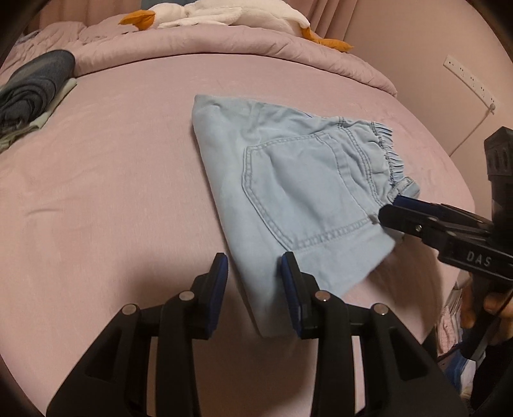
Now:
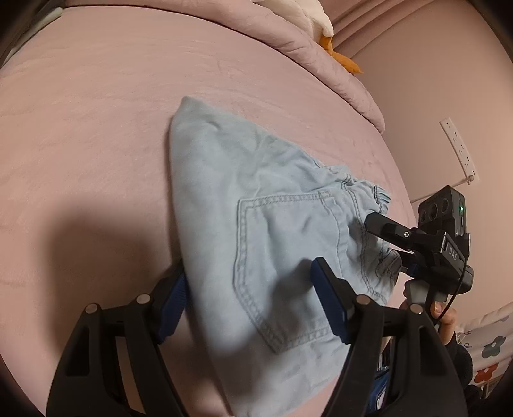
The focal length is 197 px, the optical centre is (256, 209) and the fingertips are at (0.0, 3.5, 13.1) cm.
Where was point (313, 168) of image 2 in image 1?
[306, 119]
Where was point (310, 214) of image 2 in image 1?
[306, 146]
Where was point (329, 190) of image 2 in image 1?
[324, 131]
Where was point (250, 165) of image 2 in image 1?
[248, 123]
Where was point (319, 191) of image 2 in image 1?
[315, 133]
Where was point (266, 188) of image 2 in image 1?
[265, 137]
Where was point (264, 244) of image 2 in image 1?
[269, 171]
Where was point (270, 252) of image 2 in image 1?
[275, 176]
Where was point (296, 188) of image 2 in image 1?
[294, 134]
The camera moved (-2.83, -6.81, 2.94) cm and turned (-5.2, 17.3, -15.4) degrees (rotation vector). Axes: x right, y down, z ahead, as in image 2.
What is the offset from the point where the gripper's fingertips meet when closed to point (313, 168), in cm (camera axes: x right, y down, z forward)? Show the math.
In image 1: (306, 119)
Lens distortion: too large to triangulate
Depth by eye: about 16.0 cm
Right of the camera: about 4.8 cm
Down from the camera: about -3.5 cm
Offset = (right, down, depth) - fingertips = (4.8, -3.5, 16.0) - (0.0, 3.5, 13.1) = (4.8, -7.0, 2.9) cm
Would closing now pinch that exact spot? no
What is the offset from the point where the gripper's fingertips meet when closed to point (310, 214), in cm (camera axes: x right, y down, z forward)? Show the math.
In image 1: (306, 146)
Lens distortion: small
Without the rotation = (306, 146) rotated by (5.2, -17.3, 15.4) degrees = (264, 137)
Disparity in y = 137 - 214 = -77 px
Pixels from centre = 137 - 209 = -72 px
Depth = (focal length * move down - pixels from centre * move ahead) / disparity = (197 * (-6.81) - (-72) * 2.94) / (-77) = (-1341.57 - (-211.68)) / (-77) = -1129.89 / (-77) = 14.7 cm
Right of the camera = (x - centre x) * depth / focal length = (310 - 256) * 14.7 / 197 = 4.0 cm
Down from the camera = (y - centre y) * depth / focal length = (214 - 209) * 14.7 / 197 = 0.4 cm
Offset = (right, down, depth) - fingertips = (4.0, 0.4, 14.7) - (0.0, 3.5, 13.1) = (4.0, -3.1, 1.6) cm
Would closing now pinch that exact spot? no
